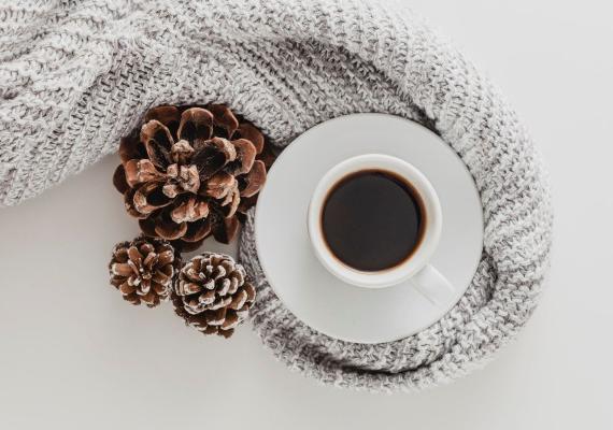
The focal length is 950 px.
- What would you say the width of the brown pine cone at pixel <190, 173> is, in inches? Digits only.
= 3.7
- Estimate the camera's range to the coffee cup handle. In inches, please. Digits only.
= 22.4
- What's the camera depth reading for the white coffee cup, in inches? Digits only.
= 22.6
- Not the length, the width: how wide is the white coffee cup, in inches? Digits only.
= 3.1
